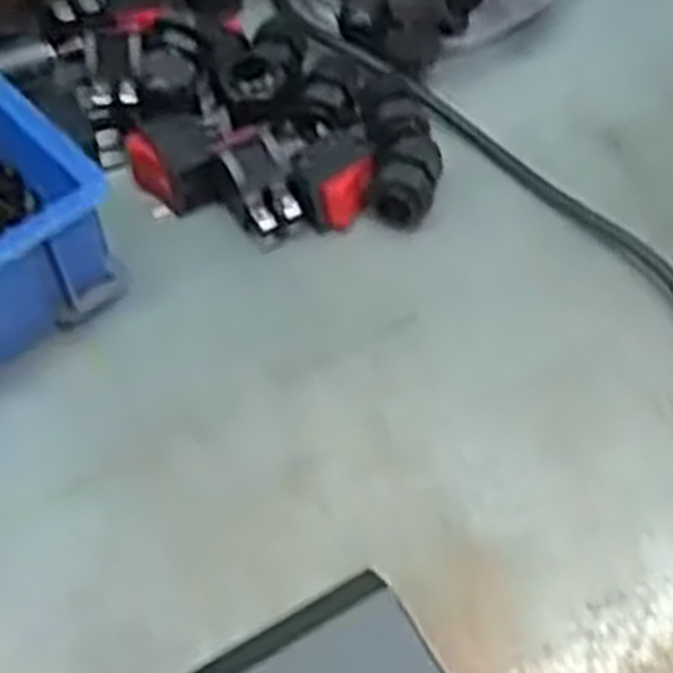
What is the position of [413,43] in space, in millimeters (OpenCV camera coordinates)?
(31, -118, 476)

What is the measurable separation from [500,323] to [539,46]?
0.15 metres

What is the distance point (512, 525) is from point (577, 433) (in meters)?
0.04

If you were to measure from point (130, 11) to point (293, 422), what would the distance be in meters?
0.19

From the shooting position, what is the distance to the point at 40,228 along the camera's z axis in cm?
38.9

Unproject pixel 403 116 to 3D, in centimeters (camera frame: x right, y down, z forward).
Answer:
(2.6, -8.4, 45.4)

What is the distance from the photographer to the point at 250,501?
1.278ft

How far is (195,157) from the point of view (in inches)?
17.65

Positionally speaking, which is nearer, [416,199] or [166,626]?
[166,626]

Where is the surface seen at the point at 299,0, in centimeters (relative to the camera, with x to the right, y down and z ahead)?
(-1.5, -14.4, 51.4)

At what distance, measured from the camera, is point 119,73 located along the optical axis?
1.517 ft

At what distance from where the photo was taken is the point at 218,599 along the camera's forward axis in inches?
14.67

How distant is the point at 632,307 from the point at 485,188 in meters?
0.08

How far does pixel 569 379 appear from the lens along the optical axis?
403 millimetres

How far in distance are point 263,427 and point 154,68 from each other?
145 mm

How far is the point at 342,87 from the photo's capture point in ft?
1.52

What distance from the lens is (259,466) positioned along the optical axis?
39.6cm

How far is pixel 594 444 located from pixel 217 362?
0.13m

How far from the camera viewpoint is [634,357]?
1.329ft
